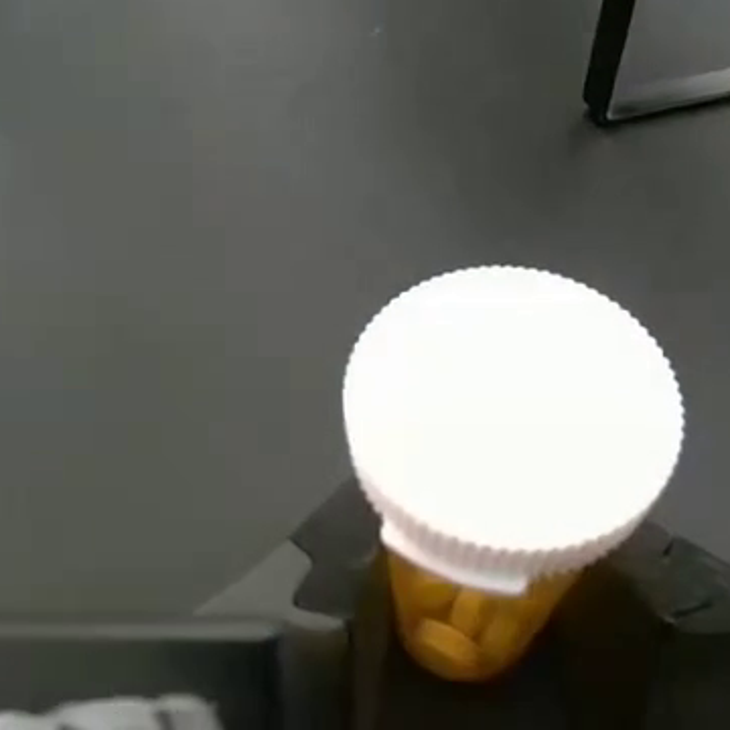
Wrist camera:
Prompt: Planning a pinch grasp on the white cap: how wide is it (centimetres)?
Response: 2.8 cm

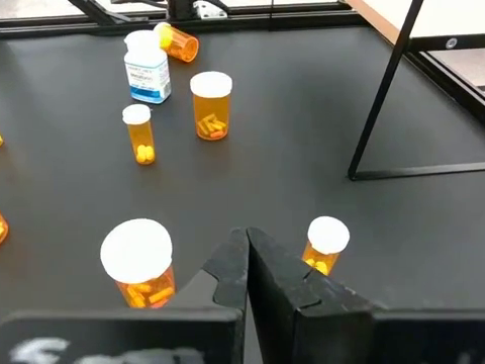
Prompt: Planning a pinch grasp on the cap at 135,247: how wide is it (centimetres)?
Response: 4.6 cm

